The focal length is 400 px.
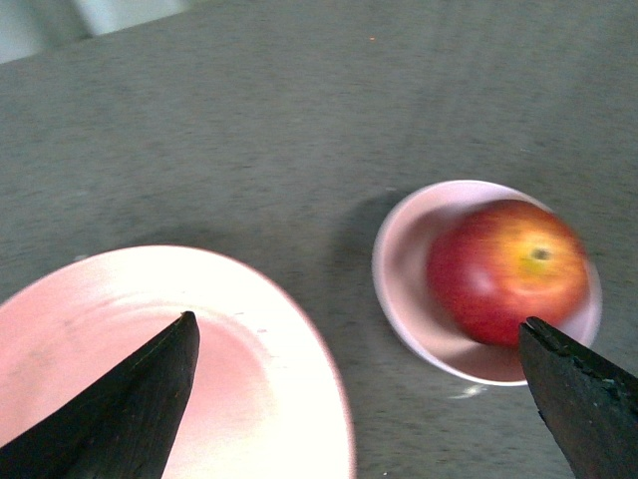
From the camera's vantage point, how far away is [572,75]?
0.36 metres

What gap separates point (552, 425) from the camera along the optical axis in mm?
88

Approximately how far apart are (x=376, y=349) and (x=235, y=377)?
0.09 meters

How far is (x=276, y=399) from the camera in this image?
0.746 feet

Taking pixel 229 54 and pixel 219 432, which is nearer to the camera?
pixel 219 432

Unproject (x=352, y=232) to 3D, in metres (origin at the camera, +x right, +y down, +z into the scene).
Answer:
(0.024, -0.010, 0.283)

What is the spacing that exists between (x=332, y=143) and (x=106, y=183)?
0.587 ft

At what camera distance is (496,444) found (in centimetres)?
22.0

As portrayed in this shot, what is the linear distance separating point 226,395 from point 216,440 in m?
0.02

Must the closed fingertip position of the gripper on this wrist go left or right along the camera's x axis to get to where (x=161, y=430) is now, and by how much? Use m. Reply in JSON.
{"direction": "left", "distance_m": 0.042}

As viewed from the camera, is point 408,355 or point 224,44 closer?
point 408,355

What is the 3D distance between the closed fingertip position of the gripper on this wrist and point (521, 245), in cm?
13.6

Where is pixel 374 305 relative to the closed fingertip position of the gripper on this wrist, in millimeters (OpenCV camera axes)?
(27, 17, 154)

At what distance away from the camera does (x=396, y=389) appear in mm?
234

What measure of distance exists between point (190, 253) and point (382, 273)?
0.12 m

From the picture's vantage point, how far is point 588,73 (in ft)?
1.18

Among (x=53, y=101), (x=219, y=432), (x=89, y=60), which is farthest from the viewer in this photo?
(x=89, y=60)

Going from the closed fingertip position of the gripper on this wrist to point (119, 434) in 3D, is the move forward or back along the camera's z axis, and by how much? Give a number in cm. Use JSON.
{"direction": "back", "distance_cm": 3.3}

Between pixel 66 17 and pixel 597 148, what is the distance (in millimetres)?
486

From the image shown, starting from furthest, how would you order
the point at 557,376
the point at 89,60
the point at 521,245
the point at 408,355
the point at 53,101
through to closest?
1. the point at 89,60
2. the point at 53,101
3. the point at 408,355
4. the point at 521,245
5. the point at 557,376

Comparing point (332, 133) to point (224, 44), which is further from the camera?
point (224, 44)

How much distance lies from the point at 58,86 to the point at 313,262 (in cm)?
29.0

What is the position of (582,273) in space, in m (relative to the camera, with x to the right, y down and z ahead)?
(0.133, 0.014, 0.198)

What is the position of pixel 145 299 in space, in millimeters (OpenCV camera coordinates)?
(-110, 34, 251)

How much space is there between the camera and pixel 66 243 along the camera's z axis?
27.8 cm

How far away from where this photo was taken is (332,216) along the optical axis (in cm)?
28.9

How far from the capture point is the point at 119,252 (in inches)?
9.57
